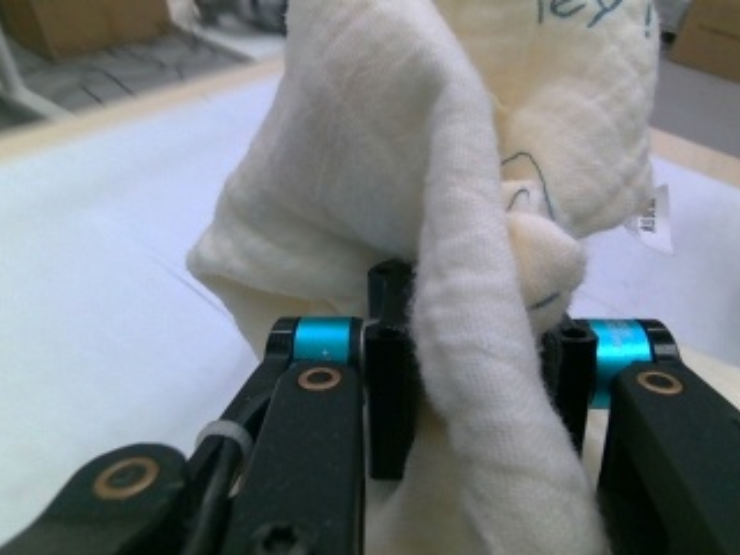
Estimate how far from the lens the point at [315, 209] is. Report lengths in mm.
123 millimetres

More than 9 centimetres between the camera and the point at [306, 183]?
yes

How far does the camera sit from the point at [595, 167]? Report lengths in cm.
9.5 centimetres

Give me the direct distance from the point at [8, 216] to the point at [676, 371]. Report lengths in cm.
32.3 centimetres

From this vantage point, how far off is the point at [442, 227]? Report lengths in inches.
3.1 inches

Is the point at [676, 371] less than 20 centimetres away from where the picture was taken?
yes

